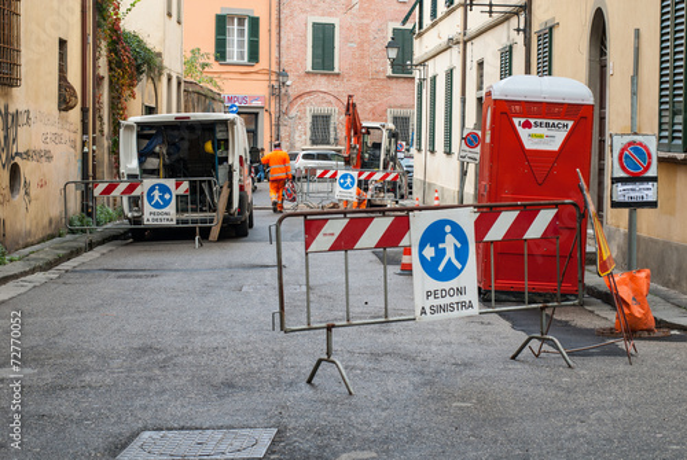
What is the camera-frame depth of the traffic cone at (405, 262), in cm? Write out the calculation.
Edges: (407, 246), (405, 274)
Real size across the view ~ 37.0 cm
Apparent size = sqrt((407 - 405)**2 + (274 - 246)**2) = 28 px
Focal length ~ 1040 px
Depth = focal length * real size / apparent size = 1040 * 37.0 / 28 = 1374.3 cm
